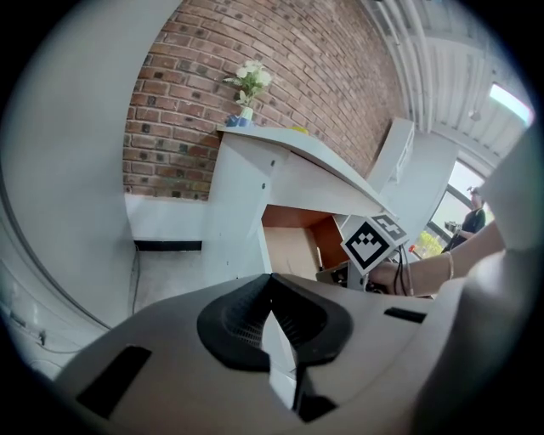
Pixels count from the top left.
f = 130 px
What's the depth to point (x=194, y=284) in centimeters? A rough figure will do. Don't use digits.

Sixty-four centimetres.

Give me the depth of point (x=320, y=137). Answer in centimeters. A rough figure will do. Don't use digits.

Seventy-nine centimetres.

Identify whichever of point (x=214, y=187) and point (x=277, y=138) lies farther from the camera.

Point (x=214, y=187).

